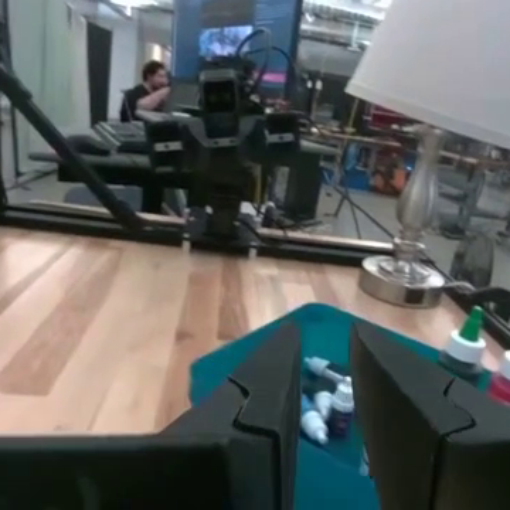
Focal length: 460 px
In camera coordinates, the white cap near <466, 349> has a depth of 345 millimeters.
Horizontally, the white cap near <466, 349> is offset from the gripper to the right.
